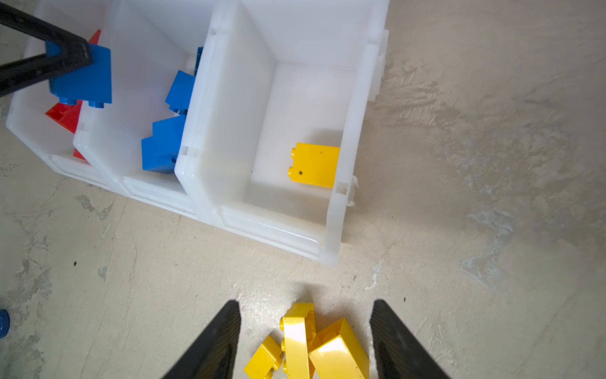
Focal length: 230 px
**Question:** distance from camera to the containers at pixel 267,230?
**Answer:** About 189 millimetres

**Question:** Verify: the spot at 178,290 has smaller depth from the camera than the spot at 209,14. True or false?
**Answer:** False

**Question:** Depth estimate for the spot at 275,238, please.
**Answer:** About 191 millimetres

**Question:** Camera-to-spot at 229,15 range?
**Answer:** About 170 millimetres

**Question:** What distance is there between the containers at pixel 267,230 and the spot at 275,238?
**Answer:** About 10 millimetres

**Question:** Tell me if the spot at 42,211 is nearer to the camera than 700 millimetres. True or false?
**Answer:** True

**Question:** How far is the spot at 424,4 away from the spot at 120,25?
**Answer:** About 280 millimetres

